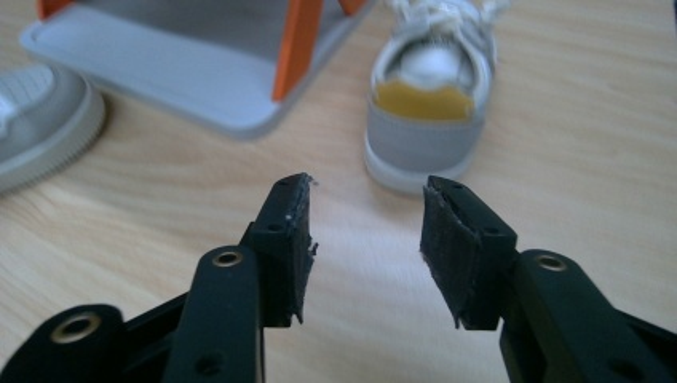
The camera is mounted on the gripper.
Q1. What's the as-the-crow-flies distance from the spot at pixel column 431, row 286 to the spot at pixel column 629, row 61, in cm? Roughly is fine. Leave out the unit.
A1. 23

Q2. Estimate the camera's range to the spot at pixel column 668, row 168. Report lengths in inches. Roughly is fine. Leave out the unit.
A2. 8

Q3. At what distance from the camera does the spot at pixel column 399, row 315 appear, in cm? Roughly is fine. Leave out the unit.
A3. 16

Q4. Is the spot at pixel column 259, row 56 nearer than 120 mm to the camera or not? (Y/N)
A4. N.

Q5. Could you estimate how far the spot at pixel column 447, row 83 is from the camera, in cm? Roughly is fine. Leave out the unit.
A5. 16

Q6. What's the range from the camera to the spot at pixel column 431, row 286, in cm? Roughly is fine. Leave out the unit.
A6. 17

